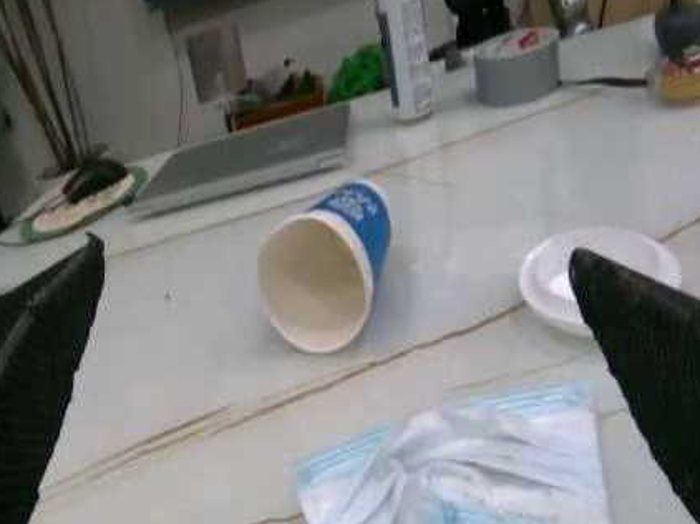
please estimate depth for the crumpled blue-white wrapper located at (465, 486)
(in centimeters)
30.1 centimeters from the camera.
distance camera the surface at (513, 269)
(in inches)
17.4 inches.
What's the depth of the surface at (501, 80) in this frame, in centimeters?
The depth is 69.7 centimeters.
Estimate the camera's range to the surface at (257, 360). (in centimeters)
Close to 42.7 centimeters.
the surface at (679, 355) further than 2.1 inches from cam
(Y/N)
Y
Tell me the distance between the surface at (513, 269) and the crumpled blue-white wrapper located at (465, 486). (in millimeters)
Roughly 179 millimeters.
